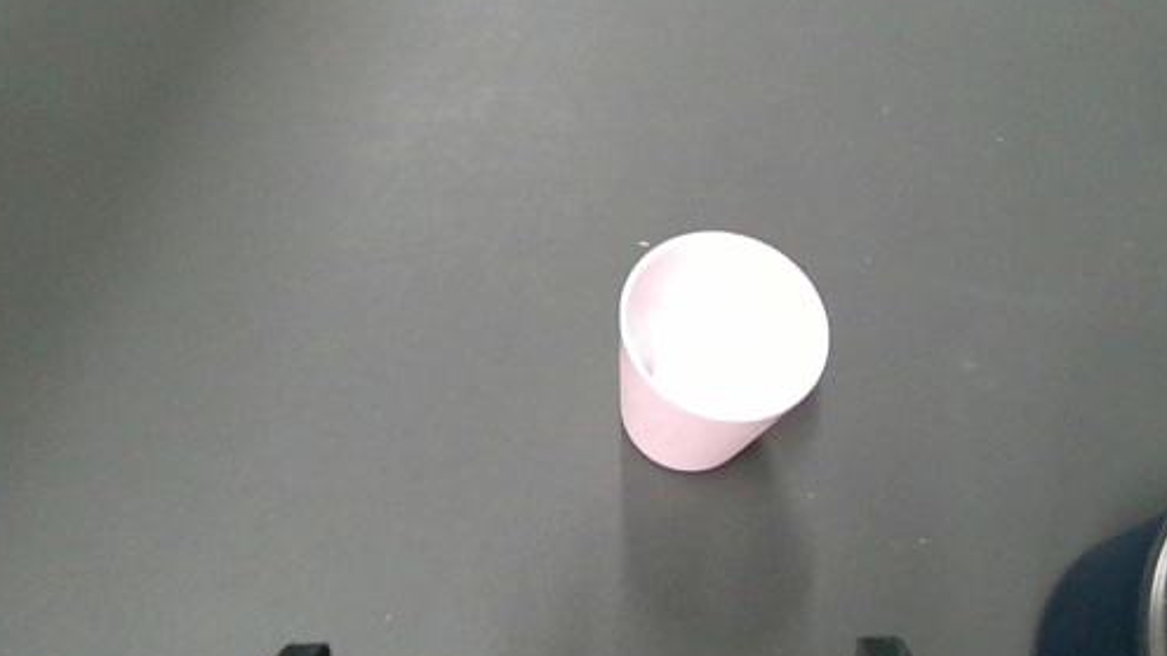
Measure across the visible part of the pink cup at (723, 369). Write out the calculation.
Actual size ≈ 8.7 cm
Edges: (723, 233), (723, 462)
Apparent size = 462 - 233 = 229 px
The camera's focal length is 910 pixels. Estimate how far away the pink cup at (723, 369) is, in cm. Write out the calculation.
Distance = focal length · actual size / apparent size = 910 · 8.7 / 229 = 34.6 cm
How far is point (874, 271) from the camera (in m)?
0.44
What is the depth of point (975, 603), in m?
0.37
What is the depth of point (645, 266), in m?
0.33
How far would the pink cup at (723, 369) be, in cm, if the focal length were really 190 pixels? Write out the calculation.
Distance = focal length · actual size / apparent size = 190 · 8.7 / 229 = 7.2 cm
